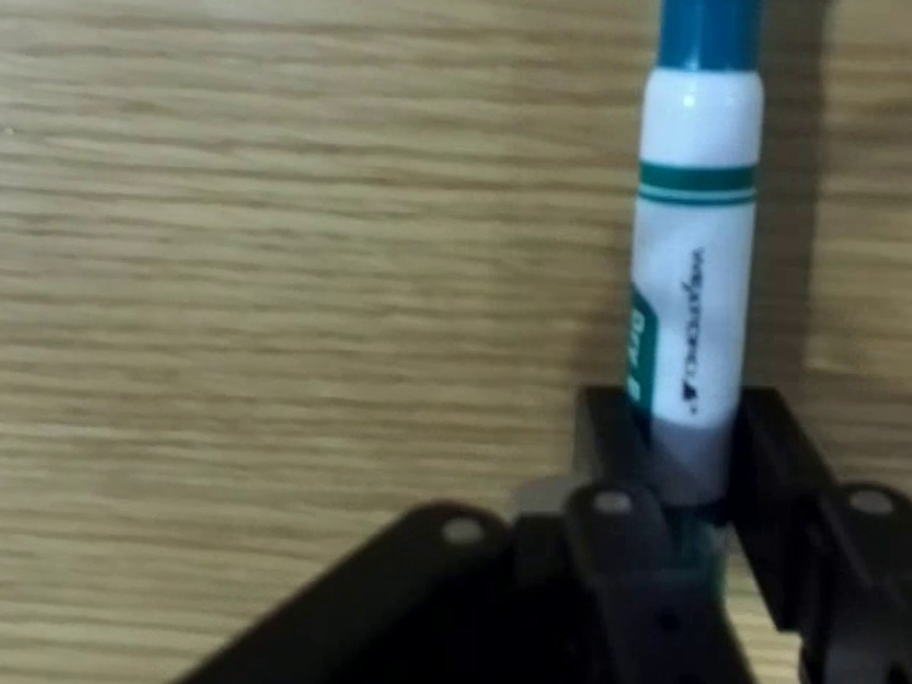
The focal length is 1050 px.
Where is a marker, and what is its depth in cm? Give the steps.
Position in the image: (703, 240)
Edge pixels: (641, 157), (754, 167)
Apparent span = √((754 - 641)² + (167 - 157)²) = 113 px
True span ≈ 1.6 cm
Distance from the camera = focal length · true span / apparent span = 1050 · 1.6 / 113 = 14.9 cm
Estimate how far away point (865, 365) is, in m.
0.184
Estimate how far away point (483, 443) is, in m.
0.198
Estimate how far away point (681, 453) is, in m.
0.158
